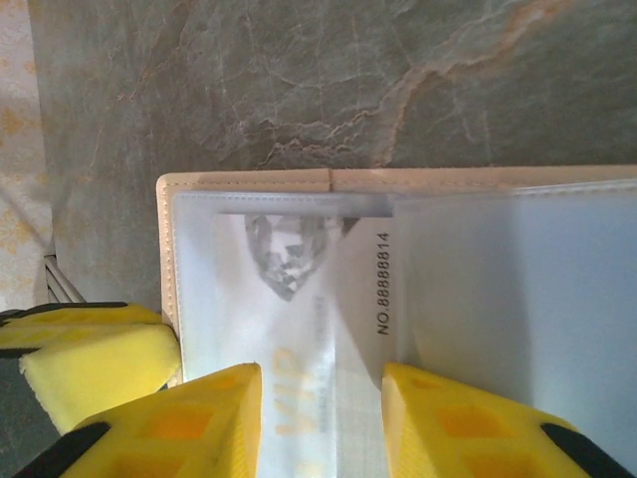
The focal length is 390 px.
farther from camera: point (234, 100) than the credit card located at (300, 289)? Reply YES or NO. YES
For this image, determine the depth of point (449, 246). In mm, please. about 79 millimetres
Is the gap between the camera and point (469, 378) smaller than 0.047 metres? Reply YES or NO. NO
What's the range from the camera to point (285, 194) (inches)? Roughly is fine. about 4 inches
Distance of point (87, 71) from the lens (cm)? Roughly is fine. about 28 centimetres
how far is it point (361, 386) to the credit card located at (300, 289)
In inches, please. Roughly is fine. about 1 inch
